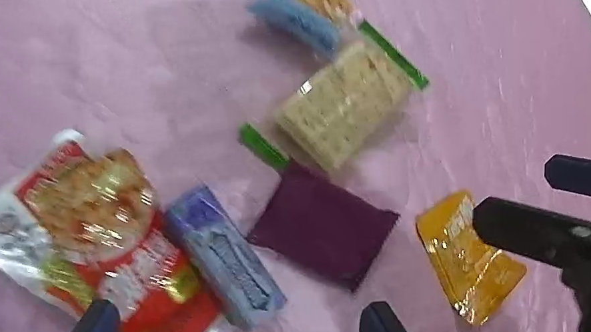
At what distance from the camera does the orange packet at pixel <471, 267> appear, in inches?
9.3 inches.
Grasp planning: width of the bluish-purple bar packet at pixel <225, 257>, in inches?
1.0 inches.
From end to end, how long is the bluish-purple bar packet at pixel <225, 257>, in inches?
2.9 inches.
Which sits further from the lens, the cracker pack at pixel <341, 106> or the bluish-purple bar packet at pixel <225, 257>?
The cracker pack.
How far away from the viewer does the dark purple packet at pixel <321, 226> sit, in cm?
21.3 centimeters.
